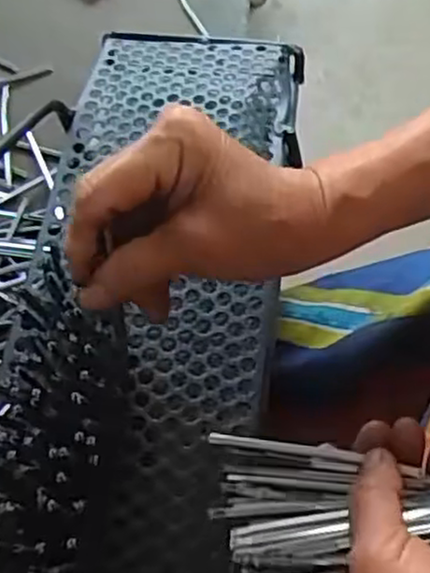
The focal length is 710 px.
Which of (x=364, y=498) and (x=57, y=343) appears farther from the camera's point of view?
(x=57, y=343)

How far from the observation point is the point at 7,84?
22.98 inches

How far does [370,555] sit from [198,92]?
30.7 centimetres

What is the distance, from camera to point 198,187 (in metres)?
0.289

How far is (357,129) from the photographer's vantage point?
3.852ft

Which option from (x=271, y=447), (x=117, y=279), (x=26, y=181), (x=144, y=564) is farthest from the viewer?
(x=26, y=181)

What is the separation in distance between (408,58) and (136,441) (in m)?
0.974

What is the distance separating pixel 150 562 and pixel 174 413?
0.085 m

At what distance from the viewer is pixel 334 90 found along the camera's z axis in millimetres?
1191

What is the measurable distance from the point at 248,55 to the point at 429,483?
309mm

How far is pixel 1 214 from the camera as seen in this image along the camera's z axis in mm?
529

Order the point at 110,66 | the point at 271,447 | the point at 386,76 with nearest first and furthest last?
the point at 271,447 → the point at 110,66 → the point at 386,76

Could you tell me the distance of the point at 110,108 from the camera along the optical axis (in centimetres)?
46.9

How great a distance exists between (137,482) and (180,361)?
78 mm

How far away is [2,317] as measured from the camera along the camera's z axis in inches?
19.26

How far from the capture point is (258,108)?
1.521 feet

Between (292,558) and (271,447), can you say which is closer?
(292,558)

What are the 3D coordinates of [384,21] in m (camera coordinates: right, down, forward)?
(0.308, -0.483, 1.226)

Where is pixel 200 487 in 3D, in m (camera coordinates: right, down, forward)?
(-0.008, 0.121, 0.454)

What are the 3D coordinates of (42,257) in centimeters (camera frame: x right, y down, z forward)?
(-12.1, -2.2, 51.2)

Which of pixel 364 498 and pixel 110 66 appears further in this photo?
pixel 110 66

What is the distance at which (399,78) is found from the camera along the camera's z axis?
1191mm

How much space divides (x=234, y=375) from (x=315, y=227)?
195 mm
